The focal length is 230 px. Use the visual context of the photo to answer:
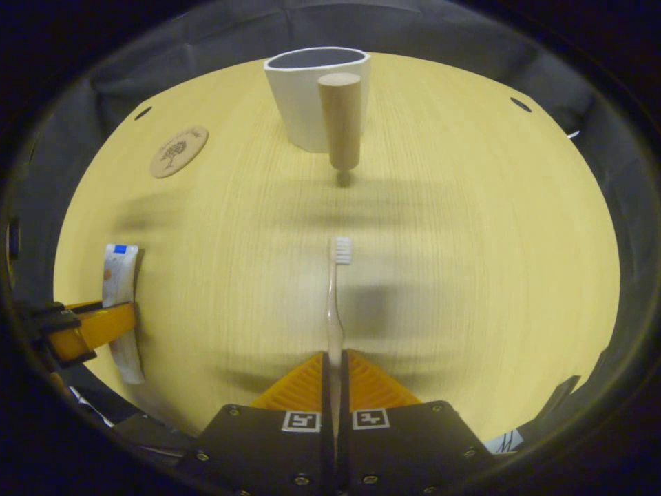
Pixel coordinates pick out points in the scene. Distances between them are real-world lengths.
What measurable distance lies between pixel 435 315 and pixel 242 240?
0.527 ft

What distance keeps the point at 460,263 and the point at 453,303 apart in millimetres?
35

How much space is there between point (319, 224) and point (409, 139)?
13.5 cm

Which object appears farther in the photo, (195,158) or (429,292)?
(195,158)

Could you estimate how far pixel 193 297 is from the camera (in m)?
0.15

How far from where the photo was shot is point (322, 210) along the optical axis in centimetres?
16.9

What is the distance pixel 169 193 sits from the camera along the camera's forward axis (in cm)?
18.8

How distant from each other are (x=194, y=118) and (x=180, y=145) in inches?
2.75

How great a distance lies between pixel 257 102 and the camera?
0.22 m

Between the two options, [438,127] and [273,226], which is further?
[438,127]

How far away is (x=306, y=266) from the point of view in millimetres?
157

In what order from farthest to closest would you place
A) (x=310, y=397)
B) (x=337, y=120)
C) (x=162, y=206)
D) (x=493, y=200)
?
(x=162, y=206) > (x=493, y=200) > (x=337, y=120) > (x=310, y=397)

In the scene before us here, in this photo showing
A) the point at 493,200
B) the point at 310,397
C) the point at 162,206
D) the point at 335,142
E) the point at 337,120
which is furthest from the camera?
the point at 162,206

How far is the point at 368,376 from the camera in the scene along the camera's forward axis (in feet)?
0.34

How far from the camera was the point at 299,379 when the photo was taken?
100 millimetres

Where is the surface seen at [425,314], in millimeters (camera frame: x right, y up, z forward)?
(68, -53, 140)

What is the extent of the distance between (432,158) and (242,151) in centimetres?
18.8

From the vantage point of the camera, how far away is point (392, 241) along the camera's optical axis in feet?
0.52

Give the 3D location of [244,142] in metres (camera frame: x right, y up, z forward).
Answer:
(-0.092, 0.127, 0.198)

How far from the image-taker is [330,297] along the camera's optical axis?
14.9 cm

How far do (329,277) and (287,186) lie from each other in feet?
0.30

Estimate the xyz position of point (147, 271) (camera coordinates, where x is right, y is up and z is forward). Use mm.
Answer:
(-186, -25, 165)

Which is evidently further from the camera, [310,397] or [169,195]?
[169,195]
